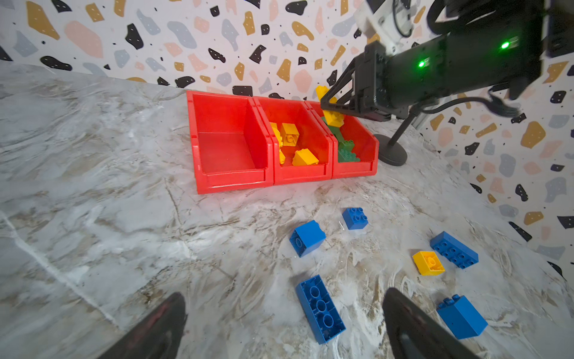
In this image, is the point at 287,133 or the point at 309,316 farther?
the point at 287,133

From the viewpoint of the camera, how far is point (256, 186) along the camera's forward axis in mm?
332

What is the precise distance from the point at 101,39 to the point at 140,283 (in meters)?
0.492

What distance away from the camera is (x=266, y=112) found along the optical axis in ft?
1.420

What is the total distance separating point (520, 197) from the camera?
1.783 ft

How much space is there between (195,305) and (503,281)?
0.540 metres

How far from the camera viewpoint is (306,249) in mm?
286

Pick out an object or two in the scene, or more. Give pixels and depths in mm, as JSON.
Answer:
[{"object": "oblong blue plastic brick", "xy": [320, 308], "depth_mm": 251}]

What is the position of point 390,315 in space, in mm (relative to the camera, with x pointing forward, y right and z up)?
(87, 46, -50)

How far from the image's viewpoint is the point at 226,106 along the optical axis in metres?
0.391

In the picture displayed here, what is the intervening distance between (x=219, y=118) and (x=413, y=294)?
0.446m

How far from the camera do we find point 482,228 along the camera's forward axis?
1.531 ft

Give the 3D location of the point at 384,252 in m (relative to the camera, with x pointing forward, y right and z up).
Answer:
(0.349, 0.175, -0.102)

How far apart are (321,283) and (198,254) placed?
166 mm

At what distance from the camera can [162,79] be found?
0.503 meters

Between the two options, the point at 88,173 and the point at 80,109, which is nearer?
the point at 88,173

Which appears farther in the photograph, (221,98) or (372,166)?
(372,166)

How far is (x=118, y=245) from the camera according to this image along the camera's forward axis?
24.8cm
